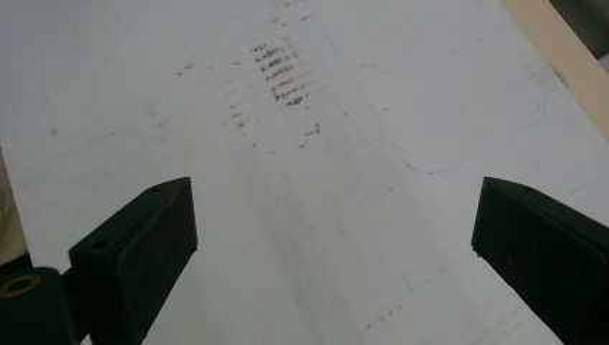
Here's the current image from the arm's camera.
Operator: Checking: how far is the point at (x=583, y=171) from my camera right now?
Robot: About 30 cm.
Operator: Guess how far the spot at (x=323, y=130) is from the lens.
Robot: About 28 cm.
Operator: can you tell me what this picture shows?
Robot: two dark gripper fingers are spread apart over a scuffed white surface with brown marks and faint blue lines on it.
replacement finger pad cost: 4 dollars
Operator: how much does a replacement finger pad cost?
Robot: 4 dollars
Operator: Find the depth of the point at (x=155, y=35).
Robot: About 30 cm.
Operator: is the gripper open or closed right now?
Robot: it's open
Operator: Report the depth value at the point at (x=239, y=134).
Robot: About 28 cm.
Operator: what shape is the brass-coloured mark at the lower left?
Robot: round, like a ring
